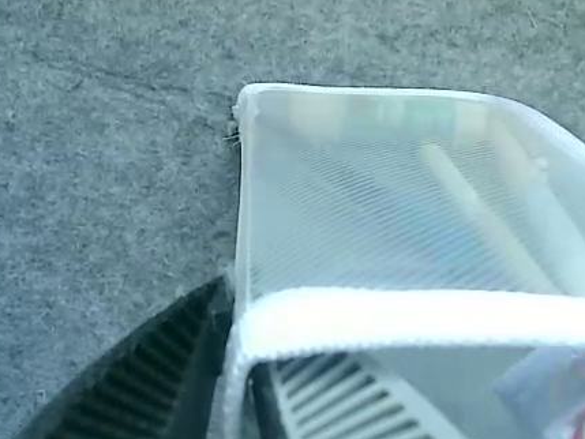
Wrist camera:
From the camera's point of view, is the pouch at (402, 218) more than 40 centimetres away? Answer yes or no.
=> No
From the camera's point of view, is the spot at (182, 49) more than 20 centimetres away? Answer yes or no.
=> Yes
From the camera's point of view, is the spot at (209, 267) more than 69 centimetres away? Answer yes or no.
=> No
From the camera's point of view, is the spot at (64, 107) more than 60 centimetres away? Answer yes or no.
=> No
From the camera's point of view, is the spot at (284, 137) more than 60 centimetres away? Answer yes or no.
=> No
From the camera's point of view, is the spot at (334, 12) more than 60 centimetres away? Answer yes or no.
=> No
